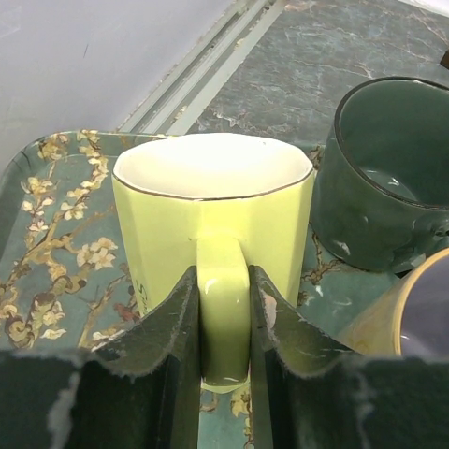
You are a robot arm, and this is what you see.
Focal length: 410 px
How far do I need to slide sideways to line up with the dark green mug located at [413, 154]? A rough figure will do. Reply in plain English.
5 inches to the right, more or less.
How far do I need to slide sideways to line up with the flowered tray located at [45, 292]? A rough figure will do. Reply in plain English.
5 inches to the left, more or less.
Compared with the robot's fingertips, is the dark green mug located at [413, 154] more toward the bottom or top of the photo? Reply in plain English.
The dark green mug located at [413, 154] is closer to the top edge than the robot's fingertips.
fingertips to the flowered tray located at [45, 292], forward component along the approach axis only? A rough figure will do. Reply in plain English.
It's 2 inches.
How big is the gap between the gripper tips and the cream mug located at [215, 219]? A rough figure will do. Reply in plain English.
1 inch from the fingertips.
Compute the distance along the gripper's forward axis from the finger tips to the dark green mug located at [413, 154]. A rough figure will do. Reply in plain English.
Still 5 inches.
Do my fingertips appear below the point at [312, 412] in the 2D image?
No.
